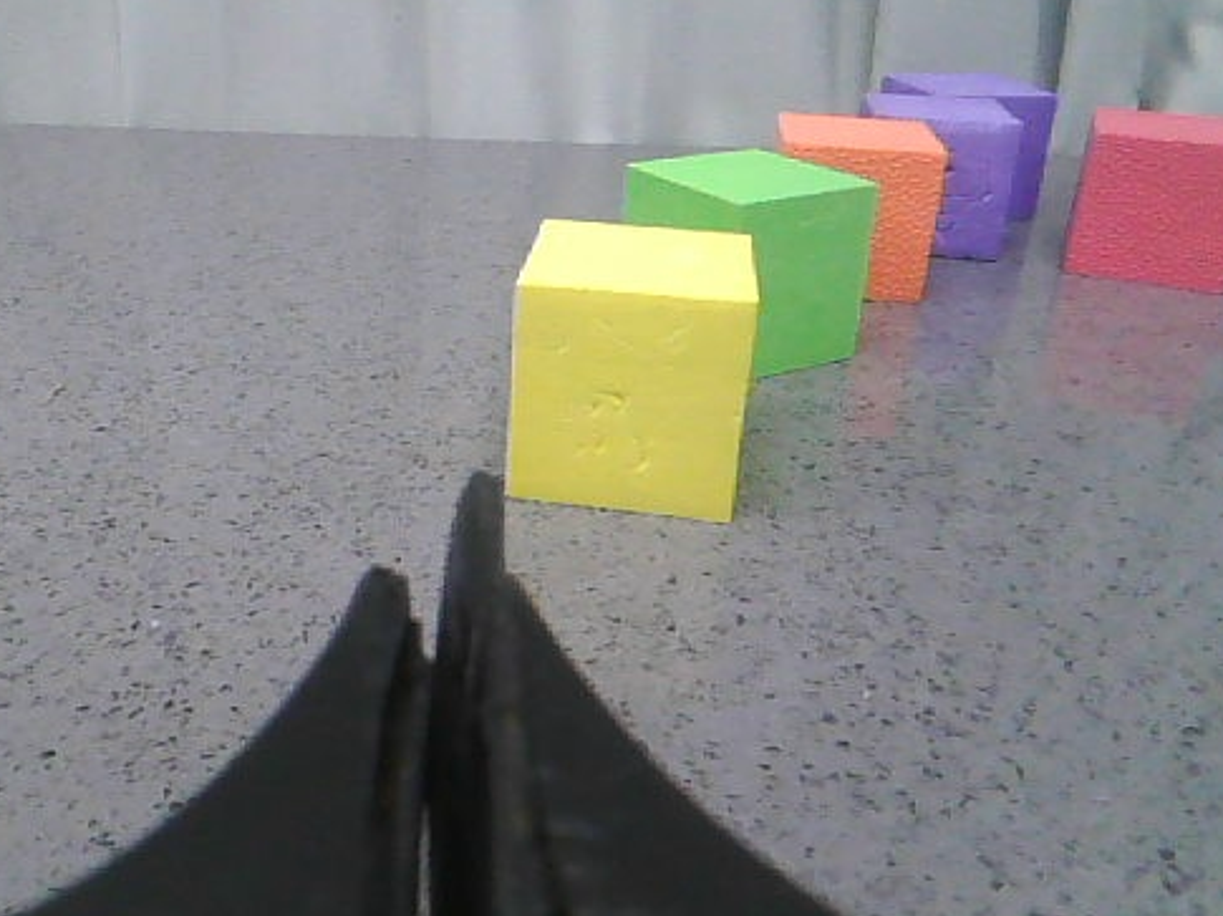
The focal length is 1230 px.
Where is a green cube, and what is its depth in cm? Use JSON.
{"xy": [808, 276], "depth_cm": 40.9}
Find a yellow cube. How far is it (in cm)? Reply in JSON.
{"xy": [629, 367], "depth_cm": 31.2}
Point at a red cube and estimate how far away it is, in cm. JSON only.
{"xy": [1158, 198], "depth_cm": 50.2}
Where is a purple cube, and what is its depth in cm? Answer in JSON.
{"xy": [969, 150], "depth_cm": 52.3}
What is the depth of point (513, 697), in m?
0.091
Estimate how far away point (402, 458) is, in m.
0.355
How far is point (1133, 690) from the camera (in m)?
0.262
